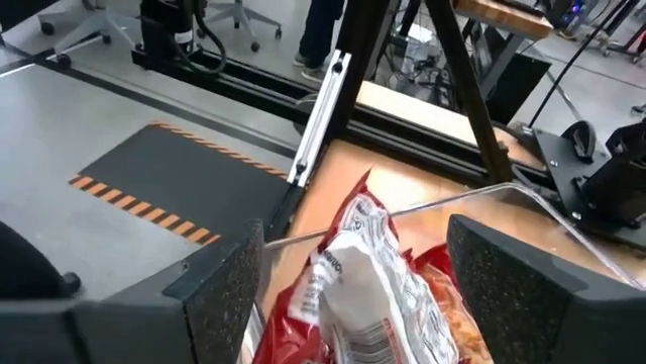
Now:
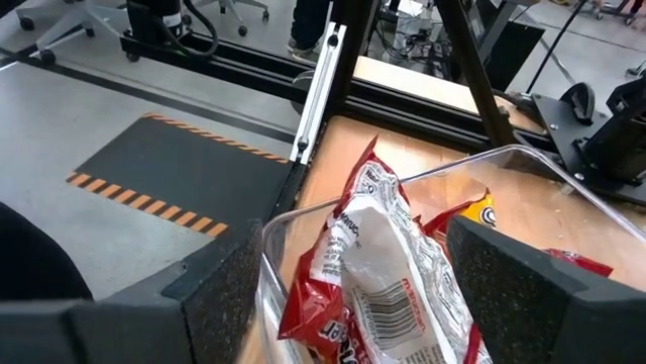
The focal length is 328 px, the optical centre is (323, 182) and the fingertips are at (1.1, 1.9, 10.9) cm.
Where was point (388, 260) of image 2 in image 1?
[370, 299]
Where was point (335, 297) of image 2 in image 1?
[311, 337]
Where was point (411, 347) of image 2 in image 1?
out of view
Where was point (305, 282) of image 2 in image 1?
[282, 320]
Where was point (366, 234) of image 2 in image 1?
[350, 271]
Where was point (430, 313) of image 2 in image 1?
[410, 357]
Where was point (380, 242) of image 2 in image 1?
[362, 280]
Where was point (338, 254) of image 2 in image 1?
[318, 292]
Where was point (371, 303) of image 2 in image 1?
[351, 342]
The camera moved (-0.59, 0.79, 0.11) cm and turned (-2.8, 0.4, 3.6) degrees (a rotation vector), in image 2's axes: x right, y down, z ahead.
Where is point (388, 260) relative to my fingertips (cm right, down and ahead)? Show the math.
Same point in image 1: (370, 299)
Lens distortion: small
Without the rotation = (370, 299) rotated by (2.8, -0.4, -3.6) degrees = (374, 278)
Parallax in y = 278 - 260 = 18 px
Pixels from centre = 278 - 182 = 96 px
Depth = (focal length × move down - pixels from centre × move ahead) / parallax = (328 × 0.79 - 96 × 0.11) / 18 = (259.12 - 10.56) / 18 = 248.56 / 18 = 13.8 cm
Right of the camera = (x - centre x) × depth / focal length = (388 - 323) × 13.8 / 328 = 2.7 cm
Down from the camera = (y - centre y) × depth / focal length = (260 - 182) × 13.8 / 328 = 3.3 cm
From the fingertips = (right, down, depth) - fingertips = (2.7, 3.3, 13.8) - (1.1, 1.9, 10.9) = (1.6, 1.4, 2.9) cm
Between the fingers? no
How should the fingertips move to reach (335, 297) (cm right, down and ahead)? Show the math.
Same point in image 1: (311, 337)
Lens distortion: small
Without the rotation = (311, 337) rotated by (2.8, -0.4, -3.6) degrees = (318, 318)
Parallax in y = 318 - 297 = 21 px
Pixels from centre = 318 - 182 = 136 px
Depth = (focal length × move down - pixels from centre × move ahead) / parallax = (328 × 0.79 - 136 × 0.11) / 21 = (259.12 - 14.96) / 21 = 244.16 / 21 = 11.6 cm
Right of the camera = (x - centre x) × depth / focal length = (335 - 323) × 11.6 / 328 = 0.4 cm
Down from the camera = (y - centre y) × depth / focal length = (297 - 182) × 11.6 / 328 = 4.1 cm
From the fingertips = (right, down, depth) - fingertips = (0.4, 4.1, 11.6) - (1.1, 1.9, 10.9) = (-0.7, 2.2, 0.7) cm
Between the fingers? no
